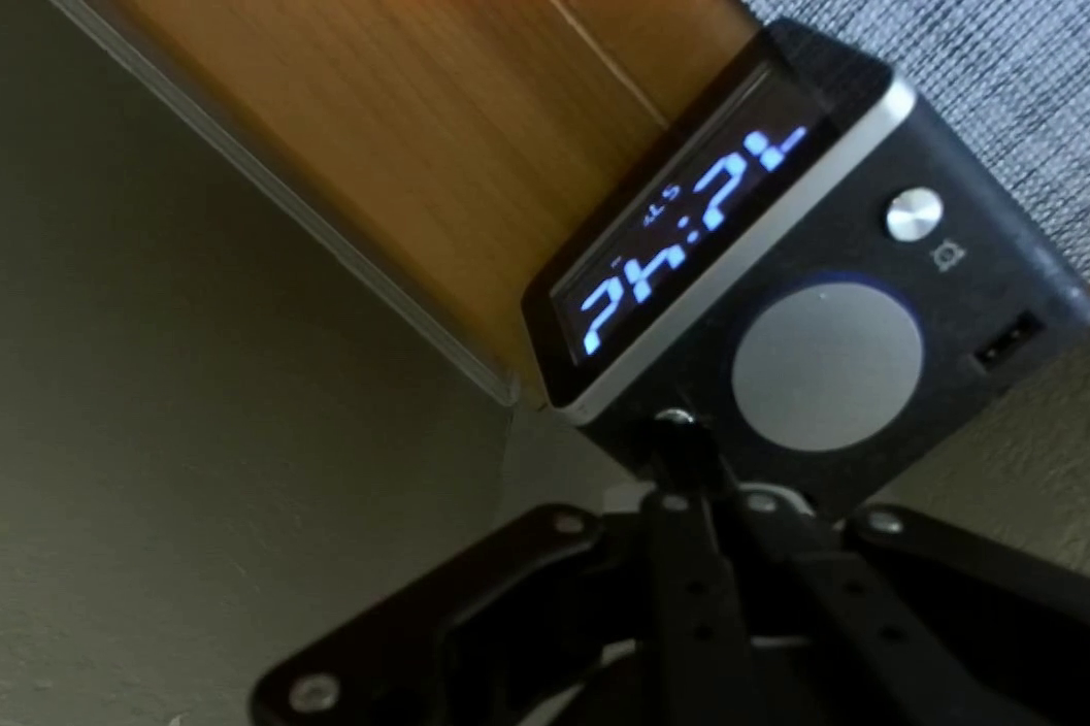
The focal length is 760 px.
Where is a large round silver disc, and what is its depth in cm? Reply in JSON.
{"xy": [828, 367], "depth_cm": 16.0}
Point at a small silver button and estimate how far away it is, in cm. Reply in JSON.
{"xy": [914, 215], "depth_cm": 14.7}
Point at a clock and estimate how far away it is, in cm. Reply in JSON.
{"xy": [866, 278], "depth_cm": 15.4}
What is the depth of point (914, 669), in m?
0.08
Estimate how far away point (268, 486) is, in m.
0.48
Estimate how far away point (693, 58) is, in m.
0.20
